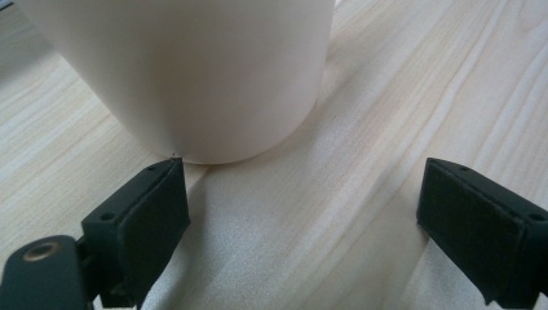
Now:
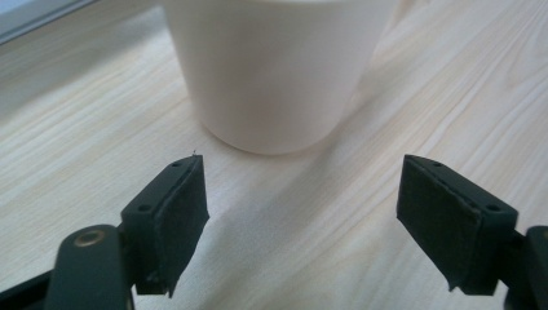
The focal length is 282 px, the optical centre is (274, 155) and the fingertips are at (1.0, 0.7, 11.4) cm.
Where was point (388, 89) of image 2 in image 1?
[374, 57]
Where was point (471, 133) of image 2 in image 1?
[488, 95]
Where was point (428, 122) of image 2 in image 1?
[430, 89]
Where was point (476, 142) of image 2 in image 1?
[497, 106]
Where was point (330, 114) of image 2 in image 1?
[299, 100]
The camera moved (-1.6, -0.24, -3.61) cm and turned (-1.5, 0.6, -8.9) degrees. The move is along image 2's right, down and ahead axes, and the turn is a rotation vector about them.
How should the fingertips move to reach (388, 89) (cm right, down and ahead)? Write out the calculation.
Same point in image 1: (374, 57)
Lens distortion: small
Without the rotation = (374, 57) rotated by (1.5, -0.6, 8.9) degrees = (386, 66)
Shift in y = 66 - 89 = -23 px
Pixels from centre = 66 - 155 = -89 px
Depth = (focal length × move down - pixels from centre × move ahead) / shift = (282 × (-0.24) - (-89) × (-3.61)) / (-23) = (-67.68 - 321.29) / (-23) = -388.97 / (-23) = 16.9 cm
Right of the camera = (x - centre x) × depth / focal length = (388 - 274) × 16.9 / 282 = 6.8 cm
Down from the camera = (y - centre y) × depth / focal length = (89 - 155) × 16.9 / 282 = -4.0 cm
Offset = (right, down, depth) - fingertips = (6.8, -4.0, 16.9) - (1.0, 0.7, 11.4) = (5.8, -4.7, 5.5) cm
Would the fingertips close on that exact spot? no
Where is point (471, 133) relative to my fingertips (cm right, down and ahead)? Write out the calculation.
Same point in image 1: (488, 95)
Lens distortion: small
Without the rotation = (488, 95) rotated by (1.5, -0.6, 8.9) degrees = (492, 121)
Shift in x = 492 - 471 = 21 px
Pixels from centre = 492 - 274 = 218 px
Depth = (focal length × move right - pixels from centre × move ahead) / shift = (282 × (-1.6) - 218 × (-3.61)) / 21 = (-451.2 - (-786.98)) / 21 = 335.78 / 21 = 16.0 cm
Right of the camera = (x - centre x) × depth / focal length = (471 - 274) × 16.0 / 282 = 11.2 cm
Down from the camera = (y - centre y) × depth / focal length = (133 - 155) × 16.0 / 282 = -1.2 cm
Offset = (right, down, depth) - fingertips = (11.2, -1.2, 16.0) - (1.0, 0.7, 11.4) = (10.2, -1.9, 4.6) cm
Would the fingertips close on that exact spot? no
